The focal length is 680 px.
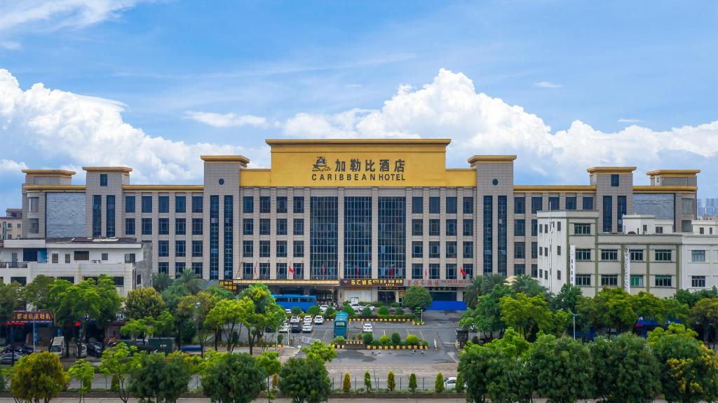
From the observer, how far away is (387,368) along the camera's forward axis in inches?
2547

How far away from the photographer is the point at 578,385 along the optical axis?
42.3m

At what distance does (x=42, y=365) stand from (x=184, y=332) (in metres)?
26.8

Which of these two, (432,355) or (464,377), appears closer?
(464,377)

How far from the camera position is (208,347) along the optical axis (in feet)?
244

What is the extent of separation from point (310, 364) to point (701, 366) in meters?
25.3

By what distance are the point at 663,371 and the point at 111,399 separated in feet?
134

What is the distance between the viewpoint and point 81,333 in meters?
69.1

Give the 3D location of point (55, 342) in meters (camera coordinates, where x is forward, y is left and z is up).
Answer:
(71.25, 31.80, -14.74)

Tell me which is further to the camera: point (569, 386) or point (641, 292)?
point (641, 292)

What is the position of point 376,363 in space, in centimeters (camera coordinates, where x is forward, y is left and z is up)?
(6725, -177, -1599)

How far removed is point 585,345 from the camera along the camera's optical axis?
46.0m

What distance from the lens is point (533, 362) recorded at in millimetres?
43875

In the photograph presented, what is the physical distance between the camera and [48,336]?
75562 mm

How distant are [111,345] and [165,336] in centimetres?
619

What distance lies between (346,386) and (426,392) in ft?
21.0

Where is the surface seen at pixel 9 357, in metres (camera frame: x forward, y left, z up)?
(66.81, 34.29, -15.34)

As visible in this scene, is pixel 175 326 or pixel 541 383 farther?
pixel 175 326

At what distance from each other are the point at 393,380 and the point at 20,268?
156 ft

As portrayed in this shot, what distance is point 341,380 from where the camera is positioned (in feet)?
193

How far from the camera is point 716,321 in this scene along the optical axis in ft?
232
